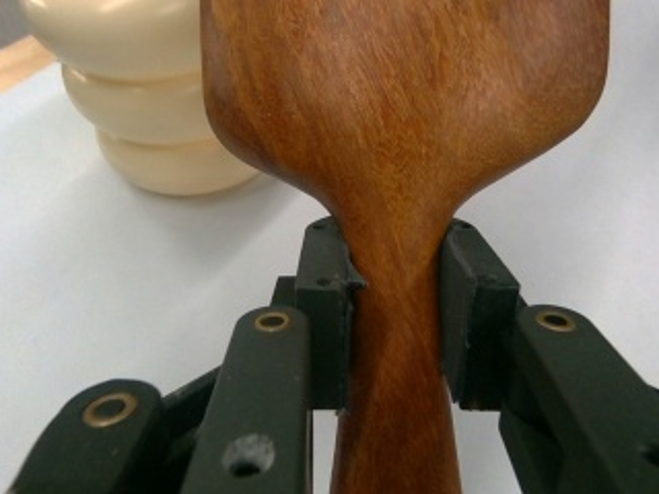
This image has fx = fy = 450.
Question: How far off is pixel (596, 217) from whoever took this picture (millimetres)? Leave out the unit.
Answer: 210

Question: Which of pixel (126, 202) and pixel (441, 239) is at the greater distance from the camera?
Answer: pixel (126, 202)

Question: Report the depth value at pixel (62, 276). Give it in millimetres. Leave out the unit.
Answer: 208

